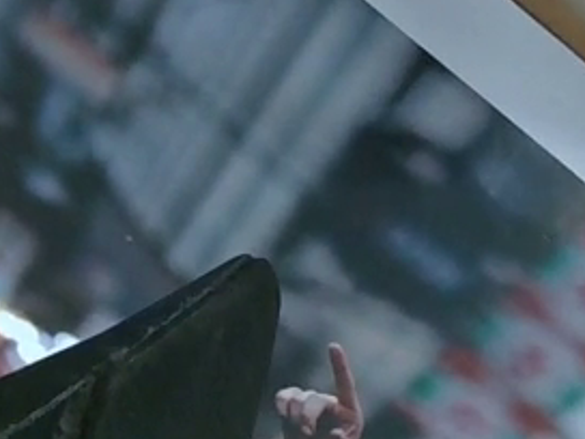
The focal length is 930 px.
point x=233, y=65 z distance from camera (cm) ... 17.4
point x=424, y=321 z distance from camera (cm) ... 18.1
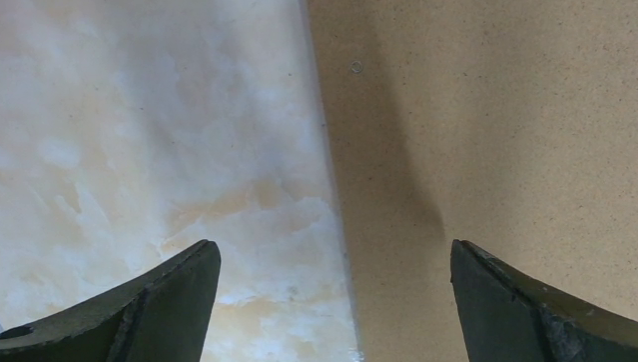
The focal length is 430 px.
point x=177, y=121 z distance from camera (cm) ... 16.1
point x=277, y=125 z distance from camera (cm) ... 15.5
